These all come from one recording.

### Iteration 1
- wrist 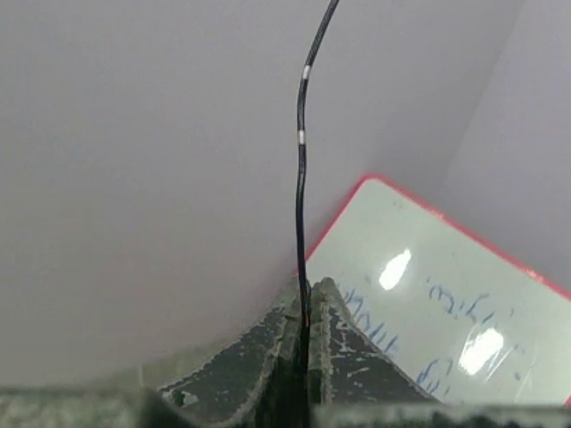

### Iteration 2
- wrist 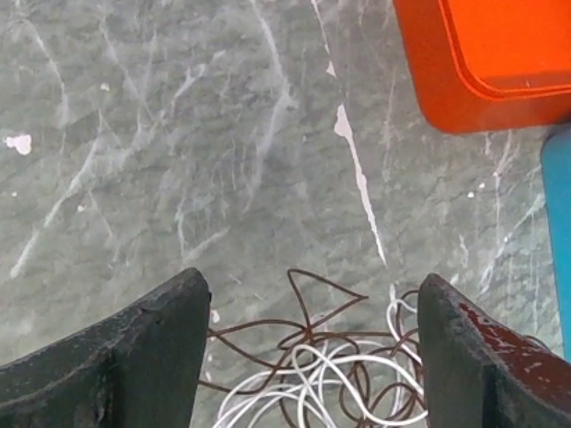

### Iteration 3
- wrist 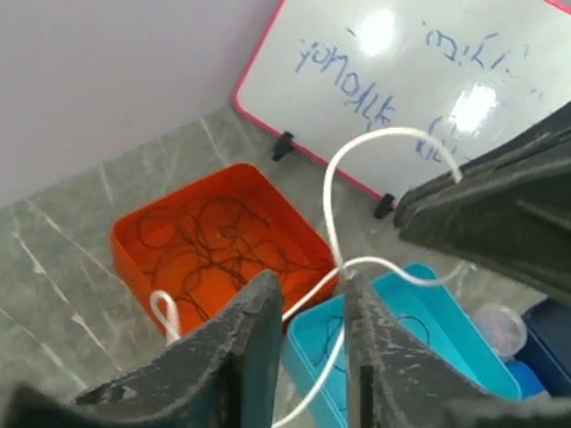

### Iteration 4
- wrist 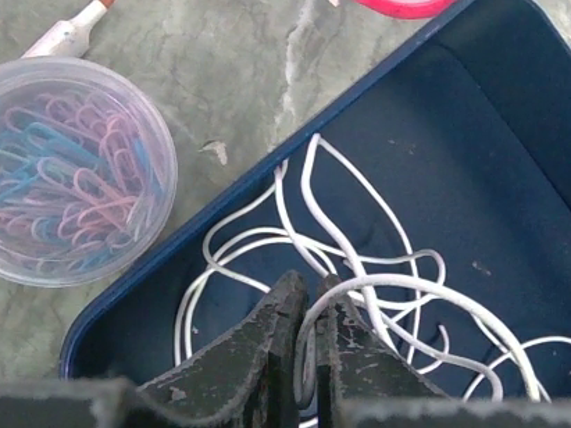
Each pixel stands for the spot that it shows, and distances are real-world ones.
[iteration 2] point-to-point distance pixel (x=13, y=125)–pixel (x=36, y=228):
5.7 centimeters.
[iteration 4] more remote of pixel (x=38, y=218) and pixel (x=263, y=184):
Pixel (x=263, y=184).
